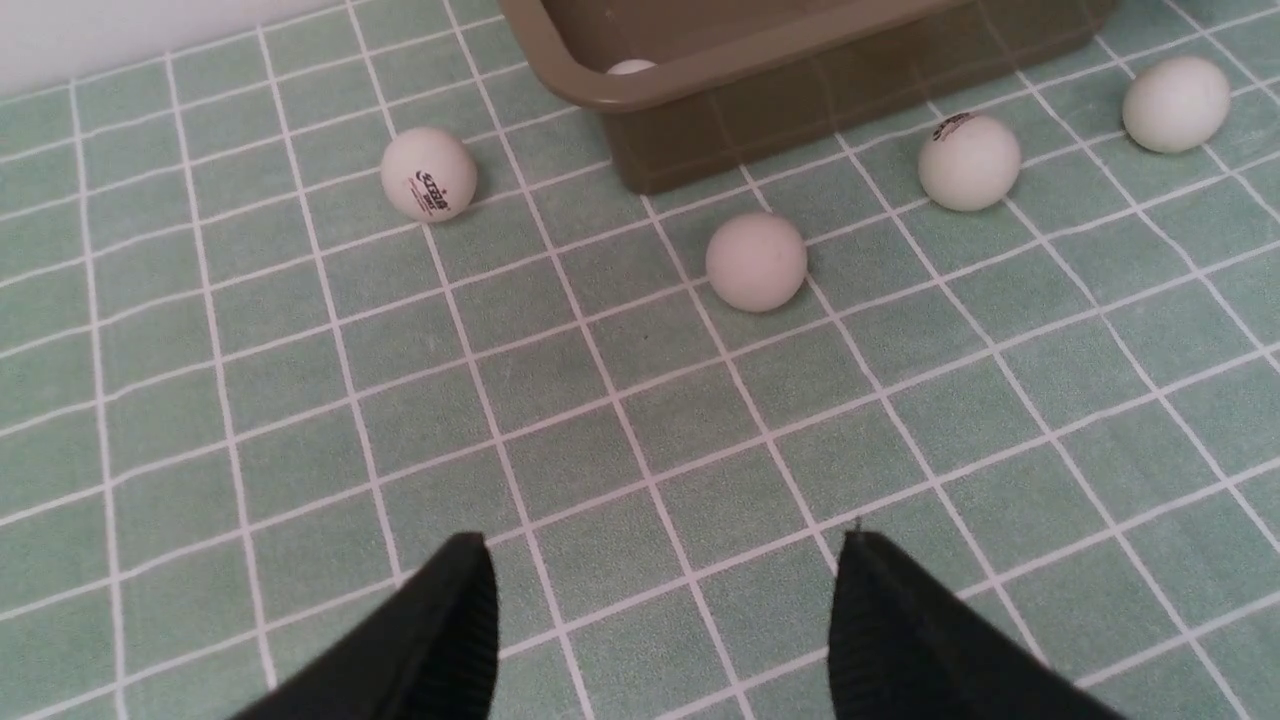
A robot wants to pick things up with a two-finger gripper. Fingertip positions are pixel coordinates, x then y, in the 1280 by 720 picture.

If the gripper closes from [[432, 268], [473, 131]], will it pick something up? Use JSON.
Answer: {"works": true}

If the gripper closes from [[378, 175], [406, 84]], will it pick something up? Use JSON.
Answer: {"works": false, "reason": "misses"}

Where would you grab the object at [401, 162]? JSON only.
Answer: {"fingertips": [[369, 217], [502, 174]]}

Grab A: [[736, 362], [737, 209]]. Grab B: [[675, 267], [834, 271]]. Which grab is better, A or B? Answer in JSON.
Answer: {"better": "B", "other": "blocked"}

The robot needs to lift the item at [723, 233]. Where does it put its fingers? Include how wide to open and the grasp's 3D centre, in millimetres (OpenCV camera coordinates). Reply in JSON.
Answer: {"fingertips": [[652, 272], [858, 287]], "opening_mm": 83, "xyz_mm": [45, -38, 368]}

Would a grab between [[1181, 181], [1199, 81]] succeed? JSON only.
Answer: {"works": true}

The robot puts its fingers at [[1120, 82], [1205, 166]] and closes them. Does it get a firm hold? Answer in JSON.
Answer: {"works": true}

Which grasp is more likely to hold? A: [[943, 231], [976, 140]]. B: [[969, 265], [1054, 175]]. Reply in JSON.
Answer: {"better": "A", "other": "slips"}

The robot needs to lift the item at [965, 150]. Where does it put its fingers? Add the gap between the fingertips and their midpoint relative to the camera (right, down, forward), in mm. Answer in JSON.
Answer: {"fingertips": [[894, 230], [1025, 139]], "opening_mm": 79, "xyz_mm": [136, -81, 388]}

